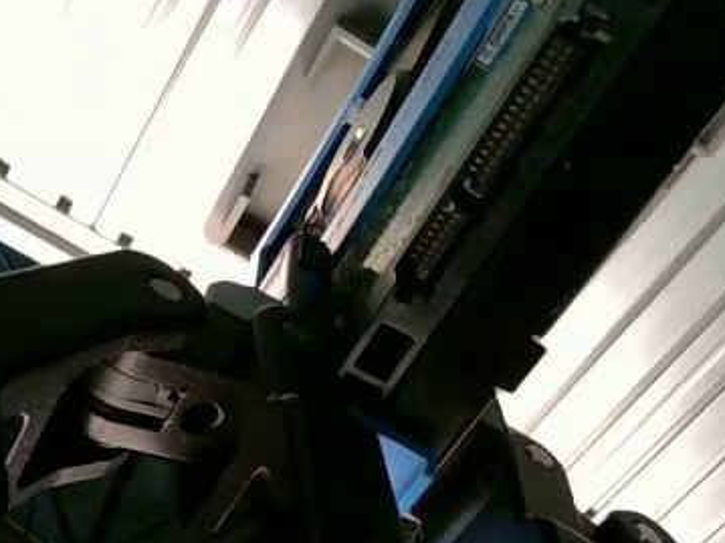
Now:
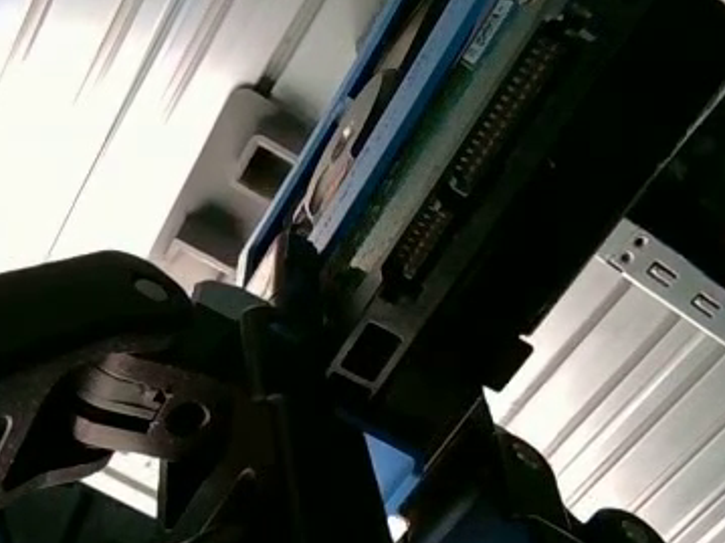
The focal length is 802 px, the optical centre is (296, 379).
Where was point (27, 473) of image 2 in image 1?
on the gripper
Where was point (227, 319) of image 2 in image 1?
moved
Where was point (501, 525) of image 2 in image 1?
on the gripper
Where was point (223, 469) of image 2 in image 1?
on the gripper
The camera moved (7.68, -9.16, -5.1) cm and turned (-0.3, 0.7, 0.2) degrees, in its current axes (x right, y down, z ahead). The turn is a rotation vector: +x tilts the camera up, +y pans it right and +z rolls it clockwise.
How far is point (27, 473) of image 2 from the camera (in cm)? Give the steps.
In image 1: it moves with the camera, so can't triangulate
Depth by eye ≈ 10.3 cm
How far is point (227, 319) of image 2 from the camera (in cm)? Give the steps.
In image 1: it moved, so can't triangulate
Depth by eye ≈ 12.4 cm
